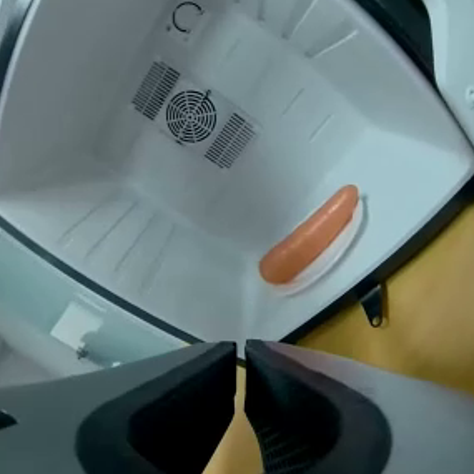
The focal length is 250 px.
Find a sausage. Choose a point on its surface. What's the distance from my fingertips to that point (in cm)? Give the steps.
Where the fingertips would meet: pixel (229, 336), depth ~ 10.7 cm
Sausage: pixel (318, 232), depth ~ 30.6 cm
Forward = object depth - fingertip depth = 30.6 - 10.7 = 19.9 cm
Right of the fingertips ~ 9.9 cm
Down from the fingertips ~ -3.5 cm
Distance = sqrt(forward**2 + right**2 + down**2) = sqrt(19.9**2 + 9.9**2 + (-3.5)**2) = 22.5 cm
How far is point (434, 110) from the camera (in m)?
0.180
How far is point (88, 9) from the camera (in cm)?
19.1
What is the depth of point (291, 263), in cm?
32.4
